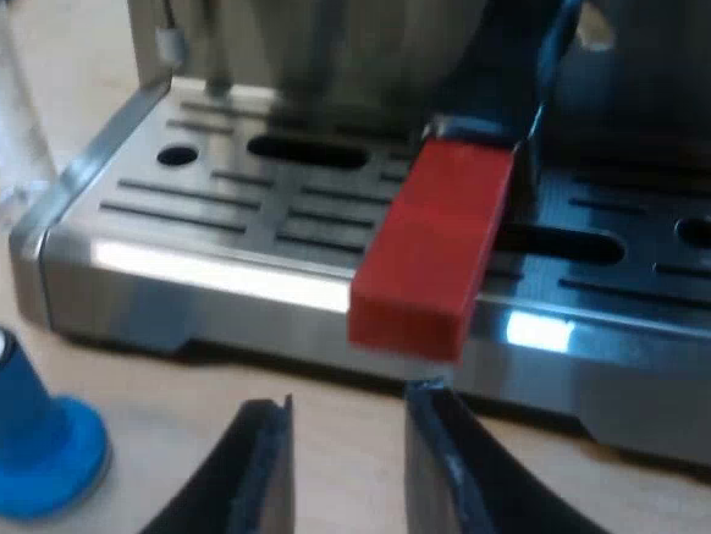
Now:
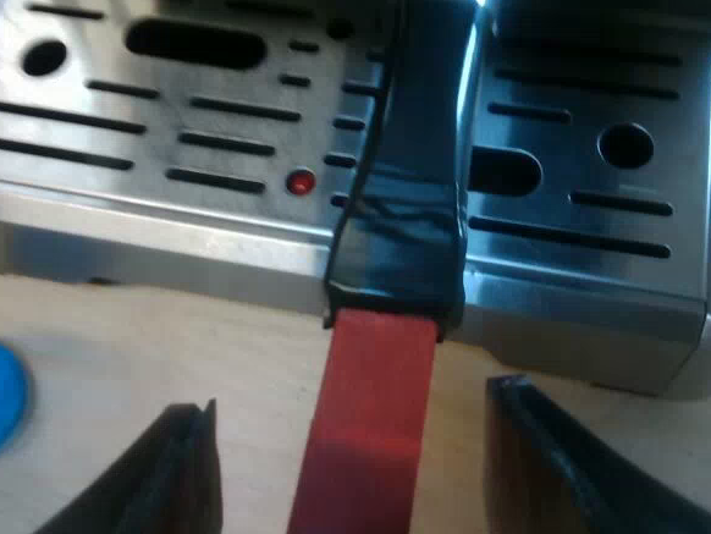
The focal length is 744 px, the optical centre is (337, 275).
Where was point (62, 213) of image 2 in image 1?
[177, 262]
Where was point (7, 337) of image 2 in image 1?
[92, 402]
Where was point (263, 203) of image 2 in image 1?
[362, 261]
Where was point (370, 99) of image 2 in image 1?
hidden
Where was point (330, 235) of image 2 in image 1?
hidden
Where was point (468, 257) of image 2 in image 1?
[560, 309]
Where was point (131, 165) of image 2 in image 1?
[246, 230]
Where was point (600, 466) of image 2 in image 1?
on the gripper
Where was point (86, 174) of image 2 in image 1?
[202, 234]
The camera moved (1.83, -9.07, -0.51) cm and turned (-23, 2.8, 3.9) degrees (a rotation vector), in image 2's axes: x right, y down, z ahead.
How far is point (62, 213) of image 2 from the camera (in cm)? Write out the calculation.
In image 1: (177, 262)
Lens distortion: small
Without the rotation = (177, 262) rotated by (23, -2.8, -3.9) degrees = (110, -44)
Disparity in y = -44 - 213 = -257 px
Pixels from centre = -44 - 275 = -319 px
Depth = (focal length * move down - pixels from centre * move ahead) / disparity = (744 * (-9.07) - (-319) * (-0.51)) / (-257) = (-6748.08 - 162.69) / (-257) = -6910.77 / (-257) = 26.9 cm
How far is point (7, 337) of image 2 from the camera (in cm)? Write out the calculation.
In image 1: (92, 402)
Lens distortion: small
Without the rotation = (92, 402) rotated by (23, -2.8, -3.9) degrees = (47, 117)
Disparity in y = 117 - 337 = -220 px
Pixels from centre = 117 - 275 = -158 px
Depth = (focal length * move down - pixels from centre * move ahead) / disparity = (744 * (-9.07) - (-158) * (-0.51)) / (-220) = (-6748.08 - 80.58) / (-220) = -6828.66 / (-220) = 31.0 cm
